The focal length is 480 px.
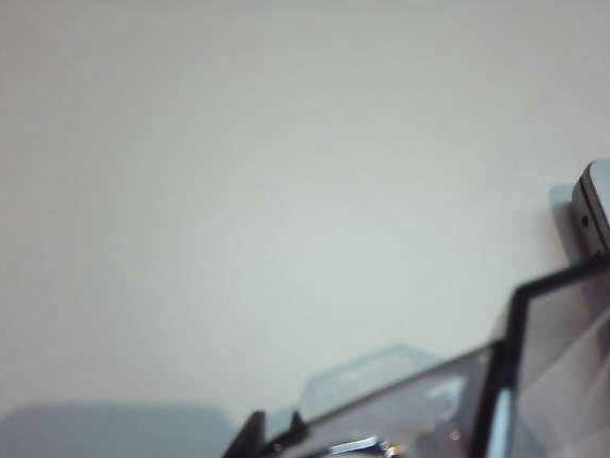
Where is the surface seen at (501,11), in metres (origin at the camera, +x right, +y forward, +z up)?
(0.116, 0.286, 0.129)

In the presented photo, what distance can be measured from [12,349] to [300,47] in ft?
0.638

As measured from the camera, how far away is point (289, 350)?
168 millimetres

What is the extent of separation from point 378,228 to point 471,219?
0.039m

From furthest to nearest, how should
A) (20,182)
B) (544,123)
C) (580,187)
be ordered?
(544,123) → (20,182) → (580,187)

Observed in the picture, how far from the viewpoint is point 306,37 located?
10.62 inches

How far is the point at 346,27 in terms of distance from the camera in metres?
0.276

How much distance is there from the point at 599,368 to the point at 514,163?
3.86 inches

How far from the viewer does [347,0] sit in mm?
291

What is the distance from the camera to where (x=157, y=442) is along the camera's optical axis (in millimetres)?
151

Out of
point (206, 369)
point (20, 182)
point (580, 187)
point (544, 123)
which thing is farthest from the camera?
point (544, 123)

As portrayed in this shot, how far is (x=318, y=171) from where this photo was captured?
215mm

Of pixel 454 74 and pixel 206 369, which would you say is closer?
pixel 206 369

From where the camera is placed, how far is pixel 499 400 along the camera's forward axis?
156 millimetres

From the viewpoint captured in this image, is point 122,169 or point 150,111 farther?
point 150,111

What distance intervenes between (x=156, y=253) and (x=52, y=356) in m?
0.049

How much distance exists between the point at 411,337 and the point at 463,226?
5.6 cm

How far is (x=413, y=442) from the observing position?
0.149 metres

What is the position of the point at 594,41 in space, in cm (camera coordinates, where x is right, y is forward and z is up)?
(16.3, 27.0, 10.6)

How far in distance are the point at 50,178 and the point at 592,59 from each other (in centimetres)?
27.8

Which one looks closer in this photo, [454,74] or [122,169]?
[122,169]

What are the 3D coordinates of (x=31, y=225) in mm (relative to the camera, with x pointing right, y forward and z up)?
(-108, 199, 1)

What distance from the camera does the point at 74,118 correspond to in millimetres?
233
